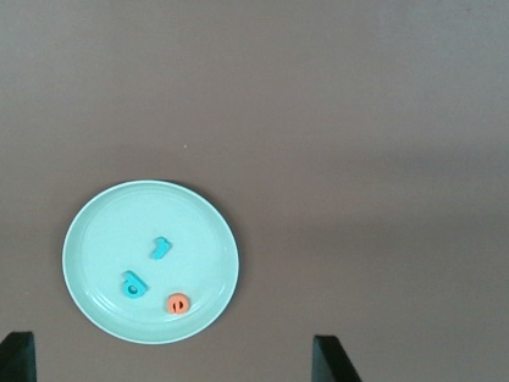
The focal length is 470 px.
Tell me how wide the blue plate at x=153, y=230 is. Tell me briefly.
The blue plate at x=153, y=230: about 19.8 cm.
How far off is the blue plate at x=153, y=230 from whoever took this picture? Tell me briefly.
Looks like 54.5 cm.
